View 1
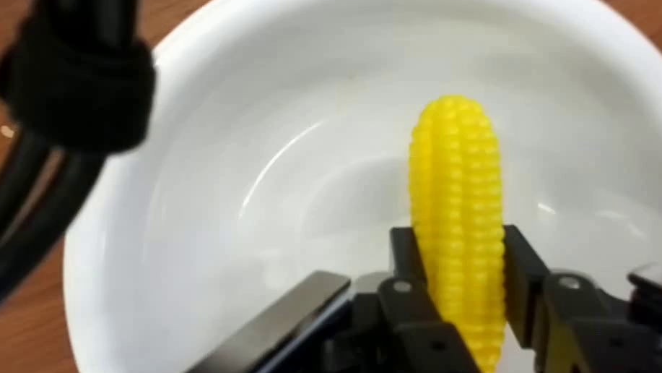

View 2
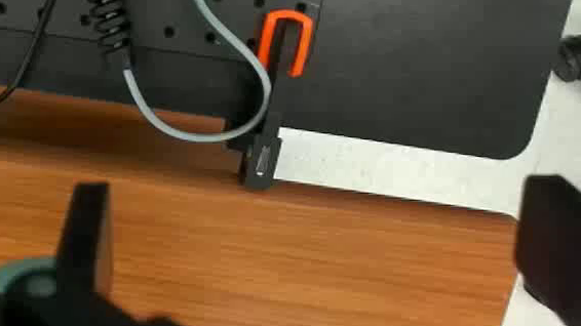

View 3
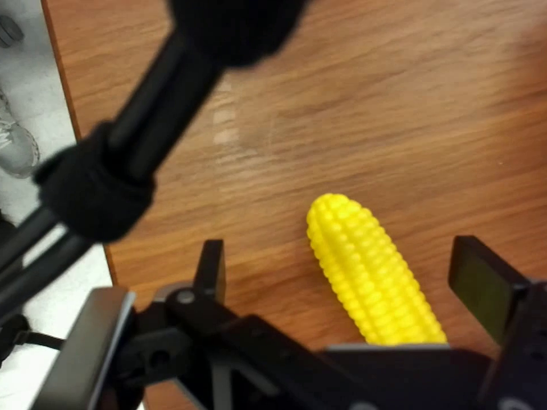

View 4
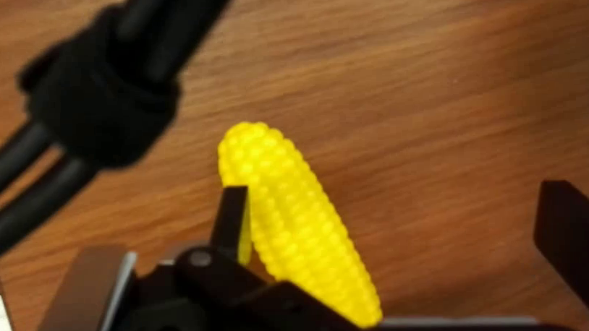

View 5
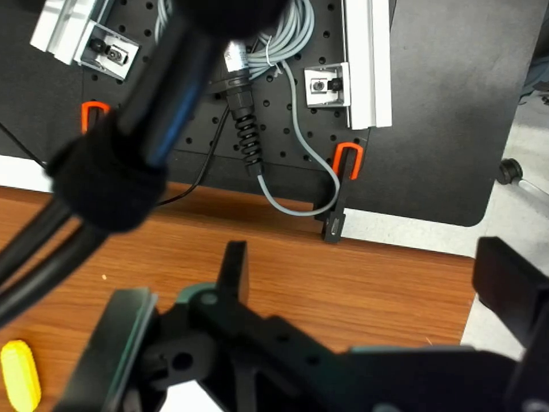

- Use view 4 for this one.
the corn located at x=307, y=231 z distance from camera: 17 cm
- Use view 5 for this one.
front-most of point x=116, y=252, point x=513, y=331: Point x=513, y=331
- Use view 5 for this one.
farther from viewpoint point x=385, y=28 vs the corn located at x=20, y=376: The corn located at x=20, y=376
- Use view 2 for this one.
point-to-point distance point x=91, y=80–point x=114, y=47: 3 cm
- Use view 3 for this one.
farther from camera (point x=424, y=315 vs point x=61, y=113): Point x=61, y=113
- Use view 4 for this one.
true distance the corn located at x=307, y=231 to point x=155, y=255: 6 cm
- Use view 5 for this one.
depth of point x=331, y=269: 44 cm
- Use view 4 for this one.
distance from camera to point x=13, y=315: 20 cm
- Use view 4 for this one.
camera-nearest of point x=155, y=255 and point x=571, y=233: Point x=571, y=233
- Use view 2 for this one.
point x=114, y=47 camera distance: 43 cm
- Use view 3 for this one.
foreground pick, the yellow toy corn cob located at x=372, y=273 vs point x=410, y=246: The yellow toy corn cob located at x=372, y=273
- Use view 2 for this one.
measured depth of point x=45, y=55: 44 cm
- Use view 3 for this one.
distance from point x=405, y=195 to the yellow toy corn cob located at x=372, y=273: 5 cm
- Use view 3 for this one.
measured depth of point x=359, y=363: 9 cm
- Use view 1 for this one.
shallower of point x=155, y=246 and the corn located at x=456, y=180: The corn located at x=456, y=180
